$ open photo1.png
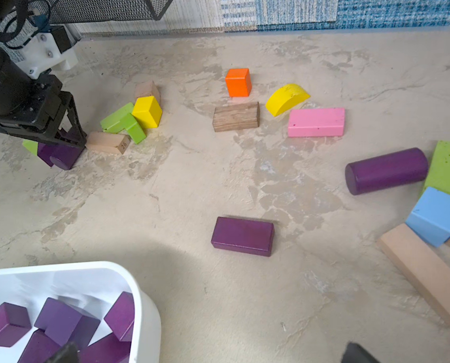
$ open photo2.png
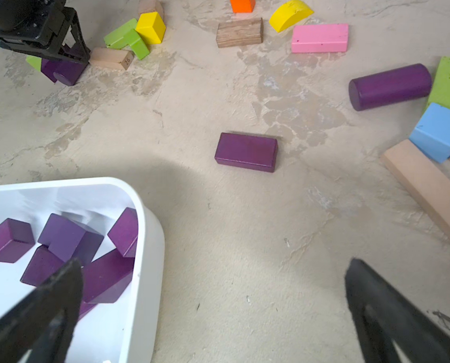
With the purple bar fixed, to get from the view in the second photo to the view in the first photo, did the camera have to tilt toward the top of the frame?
Yes.

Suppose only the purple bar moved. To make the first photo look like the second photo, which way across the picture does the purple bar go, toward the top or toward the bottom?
Toward the top.

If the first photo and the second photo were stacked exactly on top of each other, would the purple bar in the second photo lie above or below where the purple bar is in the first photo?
Above.

